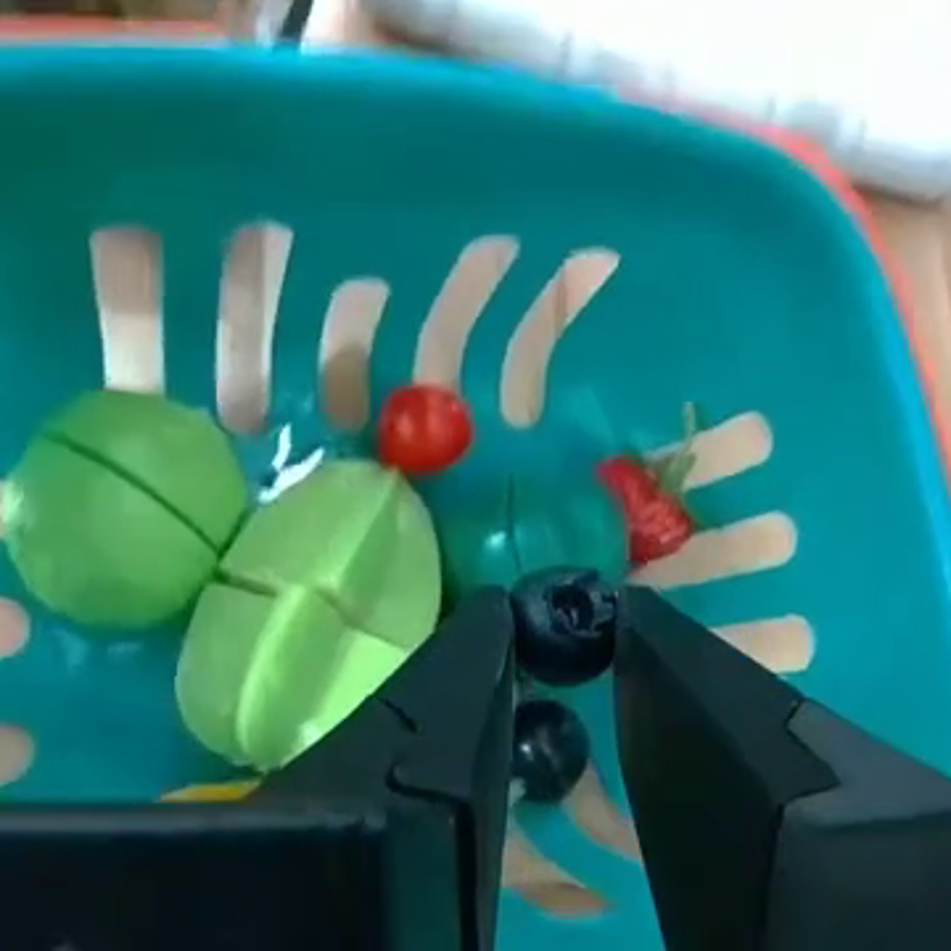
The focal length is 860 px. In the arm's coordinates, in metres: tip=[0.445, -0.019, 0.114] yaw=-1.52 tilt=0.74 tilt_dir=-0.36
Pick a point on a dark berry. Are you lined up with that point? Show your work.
Dark berry: pixel (566, 614)
Going straight down, the gripper lands at: (576, 632)
Offset right in the picture ~ -0.004 m
Offset up in the picture ~ 0.001 m
Picture right, in the arm's axes = (cos(yaw), sin(yaw)) = (cos(-1.52), sin(-1.52)) = (0.051, -0.999)
Picture up, in the arm's axes = (-sin(yaw), cos(yaw)) = (0.999, 0.051)
Move = offset right * picture right + offset up * picture up = -0.004 * (0.051, -0.999) + 0.001 * (0.999, 0.051) = (0.001, 0.004) m
New position = tip + move = (0.445, -0.019) + (0.001, 0.004) = (0.446, -0.015) m
Length of the move = sqrt(0.001**2 + 0.004**2) = 0.004 m
Lined up (within 0.02 m)? 0.004 < 0.02, so yes
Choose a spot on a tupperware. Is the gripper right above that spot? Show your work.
Tupperware: pixel (915, 397)
Going straight down, the gripper lands at: (576, 632)
Offset right in the picture ~ 0.101 m
Offset up in the picture ~ 0.061 m
Picture right, in the arm's axes = (cos(yaw), sin(yaw)) = (cos(-1.52), sin(-1.52)) = (0.051, -0.999)
Picture up, in the arm's axes = (-sin(yaw), cos(yaw)) = (0.999, 0.051)
Move = offset right * picture right + offset up * picture up = 0.101 * (0.051, -0.999) + 0.061 * (0.999, 0.051) = (0.066, -0.098) m
New position = tip + move = (0.445, -0.019) + (0.066, -0.098) = (0.511, -0.117) m
Length of the move = sqrt(0.066**2 + (-0.098)**2) = 0.118 m
Lined up (within 0.02 m)? 0.118 >= 0.02, so no
